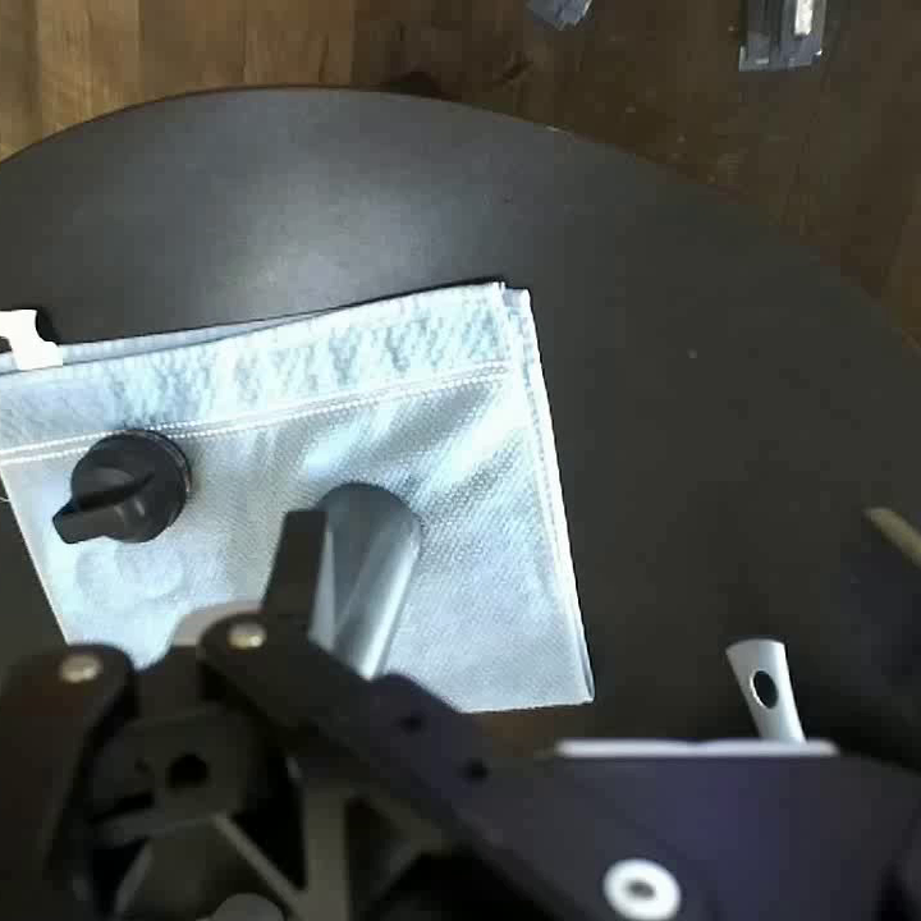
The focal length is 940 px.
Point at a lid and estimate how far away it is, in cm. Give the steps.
Location: (127, 488)
Opposite edges: (69, 487), (188, 487)
Apparent size = 188 − 69 = 119 px
True size ≈ 7.3 cm
Depth = focal length × true size ÷ apparent size = 940 × 7.3 ÷ 119 = 57.7 cm
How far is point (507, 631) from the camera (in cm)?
66.2
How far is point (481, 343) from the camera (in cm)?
56.5
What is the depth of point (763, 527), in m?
0.588
